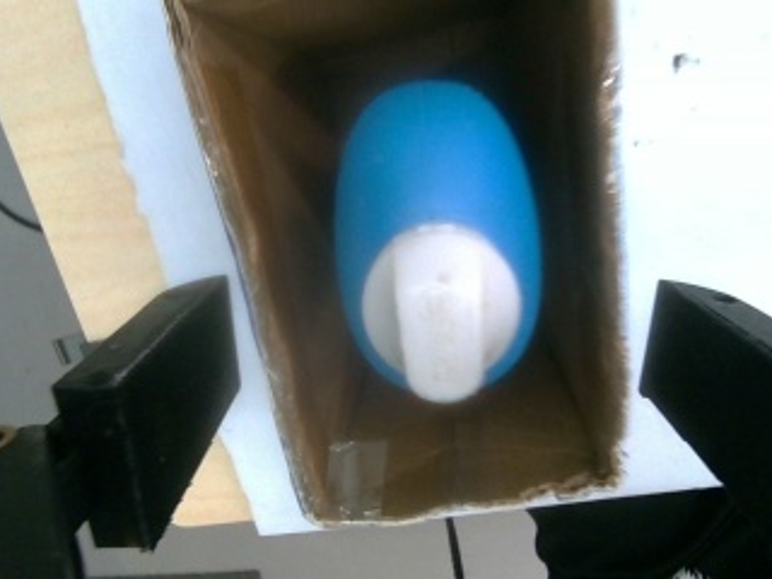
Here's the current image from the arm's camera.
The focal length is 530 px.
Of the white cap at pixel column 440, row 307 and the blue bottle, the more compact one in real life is the white cap.
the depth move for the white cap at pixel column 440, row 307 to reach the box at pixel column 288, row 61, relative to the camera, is farther
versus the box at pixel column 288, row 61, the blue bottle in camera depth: closer
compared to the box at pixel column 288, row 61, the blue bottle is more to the right in this shot.
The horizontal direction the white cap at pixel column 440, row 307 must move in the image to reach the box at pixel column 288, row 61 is left.
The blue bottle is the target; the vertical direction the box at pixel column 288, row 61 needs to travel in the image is down.
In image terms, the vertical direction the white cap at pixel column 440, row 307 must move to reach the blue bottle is up.
